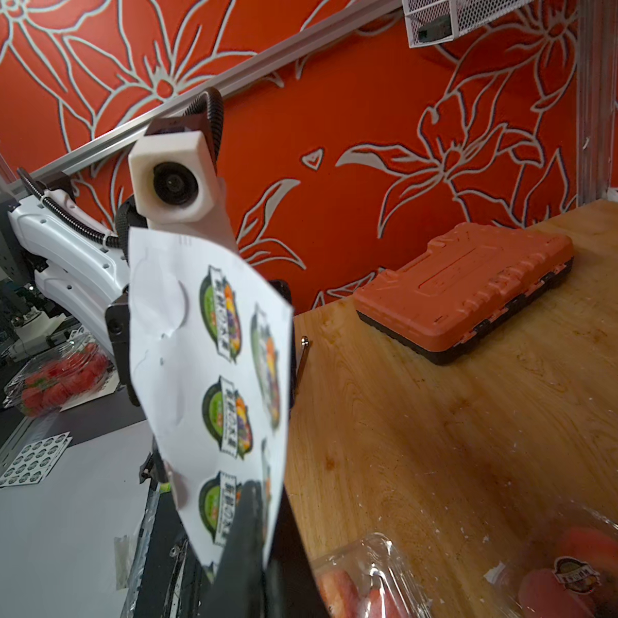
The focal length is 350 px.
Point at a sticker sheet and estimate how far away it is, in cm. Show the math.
Pixel: (210, 318)
Opposite edges: (211, 242), (211, 567)
Apparent span = 567 - 242 = 325 px
True span ~ 9.1 cm
Distance from the camera = focal length * true span / apparent span = 350 * 9.1 / 325 = 9.8 cm
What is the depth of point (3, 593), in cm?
44.9
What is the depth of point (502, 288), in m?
0.469
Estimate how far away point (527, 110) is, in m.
0.627
